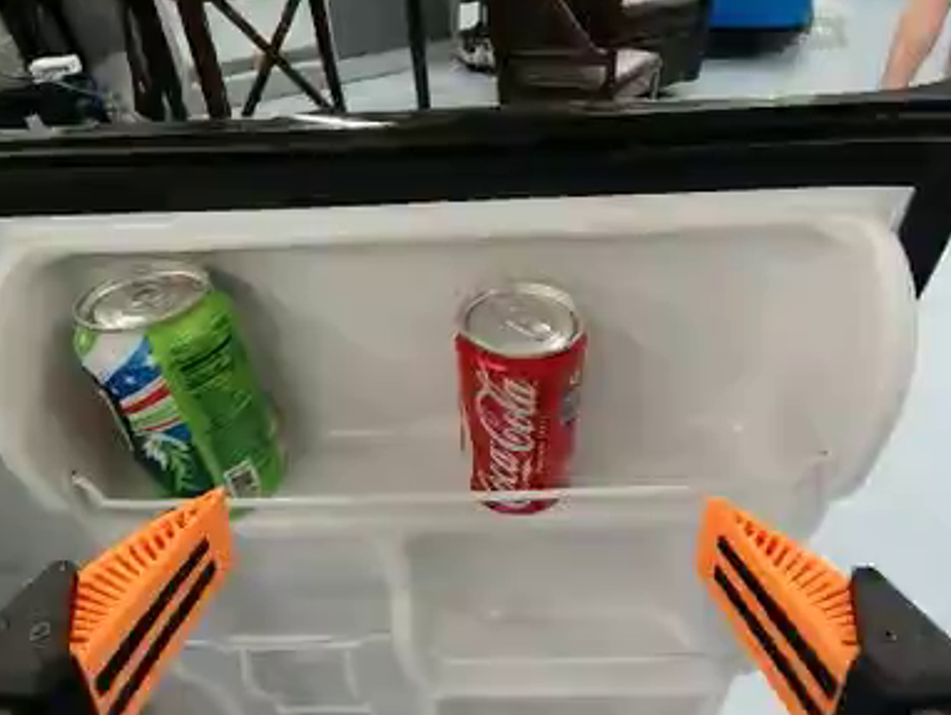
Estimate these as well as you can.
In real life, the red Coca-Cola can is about 9.6 centimeters long.
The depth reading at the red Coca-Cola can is 24.4 centimeters.
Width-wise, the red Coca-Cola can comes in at 5.1 centimeters.
